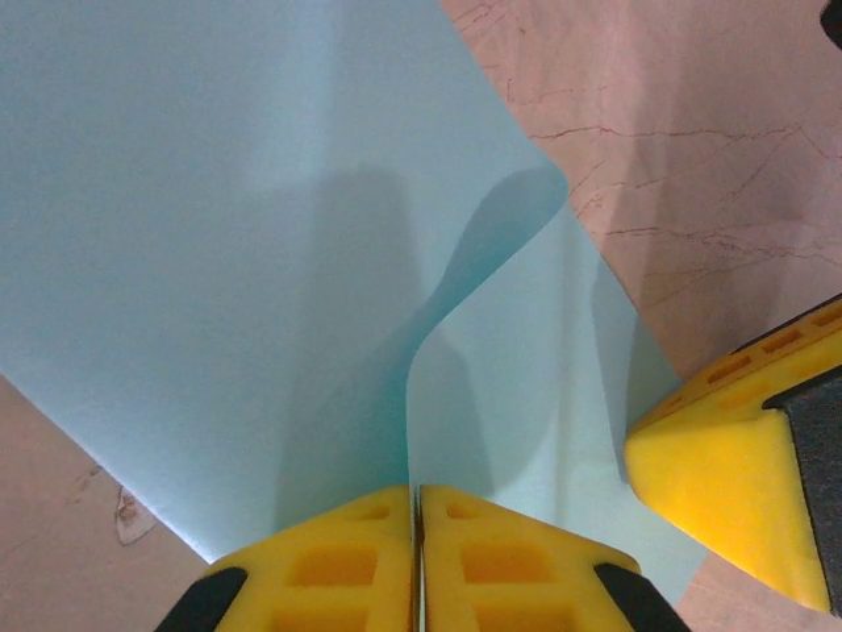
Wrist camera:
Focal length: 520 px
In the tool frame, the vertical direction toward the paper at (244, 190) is up.
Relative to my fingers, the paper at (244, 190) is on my left.
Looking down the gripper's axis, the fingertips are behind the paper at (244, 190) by 0.7 in.
